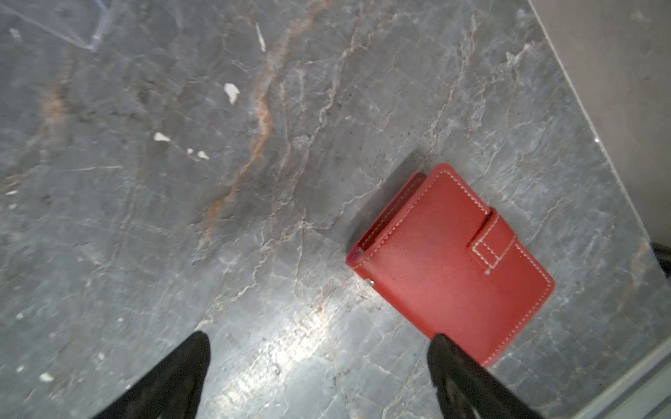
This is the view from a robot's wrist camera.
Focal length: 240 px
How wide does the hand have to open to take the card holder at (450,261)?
Approximately 8.0cm.
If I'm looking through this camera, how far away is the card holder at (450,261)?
That's 14.1cm.
